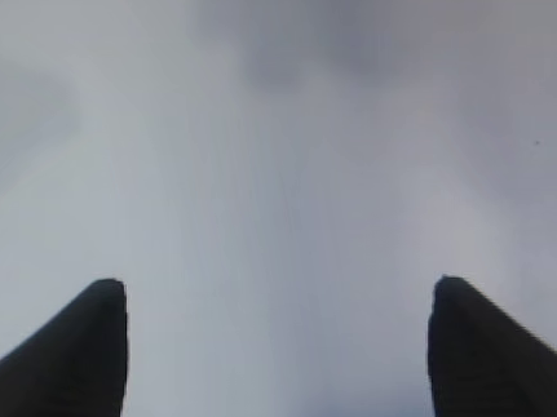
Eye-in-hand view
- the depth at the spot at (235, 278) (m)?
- About 0.285 m.
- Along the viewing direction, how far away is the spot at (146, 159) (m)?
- Maybe 0.272 m.
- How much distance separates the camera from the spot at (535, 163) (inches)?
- Depth: 12.0 in.
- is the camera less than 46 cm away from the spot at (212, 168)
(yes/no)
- yes
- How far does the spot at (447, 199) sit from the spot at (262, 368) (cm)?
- Best guess: 11.5 cm.
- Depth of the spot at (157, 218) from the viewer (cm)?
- I'd estimate 27.6 cm.
